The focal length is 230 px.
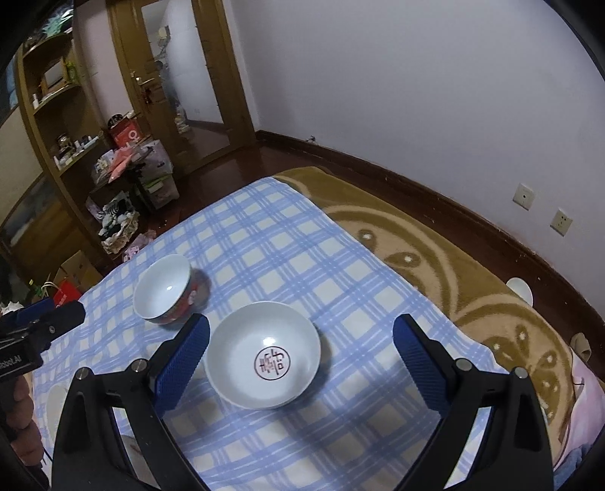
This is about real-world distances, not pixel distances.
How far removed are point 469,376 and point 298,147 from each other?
1.815 m

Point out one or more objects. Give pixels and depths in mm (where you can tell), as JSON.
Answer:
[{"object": "red-sided bowl", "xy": [163, 291], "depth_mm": 321}, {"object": "brown blanket", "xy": [435, 242], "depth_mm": 329}, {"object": "checked cloth", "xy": [265, 234], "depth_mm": 374}, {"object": "small white dish", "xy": [521, 291]}]

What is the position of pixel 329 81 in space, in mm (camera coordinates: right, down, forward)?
(157, -952, 1046)

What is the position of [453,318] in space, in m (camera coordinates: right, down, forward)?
(0.193, 0.086, 0.243)

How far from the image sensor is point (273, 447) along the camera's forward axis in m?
0.168

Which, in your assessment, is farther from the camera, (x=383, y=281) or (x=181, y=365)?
(x=383, y=281)

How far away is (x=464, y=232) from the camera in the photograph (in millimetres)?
883

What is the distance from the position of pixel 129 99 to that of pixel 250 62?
1006 mm

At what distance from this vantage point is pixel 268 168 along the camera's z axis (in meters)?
1.603

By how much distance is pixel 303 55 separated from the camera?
3.378 feet

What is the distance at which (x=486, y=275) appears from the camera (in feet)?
0.891

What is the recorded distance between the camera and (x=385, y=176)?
3.836 feet

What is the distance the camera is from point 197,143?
1.938 metres

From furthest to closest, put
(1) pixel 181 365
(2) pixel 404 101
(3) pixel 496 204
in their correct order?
(2) pixel 404 101
(3) pixel 496 204
(1) pixel 181 365

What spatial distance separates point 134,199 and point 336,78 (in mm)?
1481

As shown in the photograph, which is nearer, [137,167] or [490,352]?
[490,352]

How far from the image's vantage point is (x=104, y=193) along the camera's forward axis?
3.590 ft
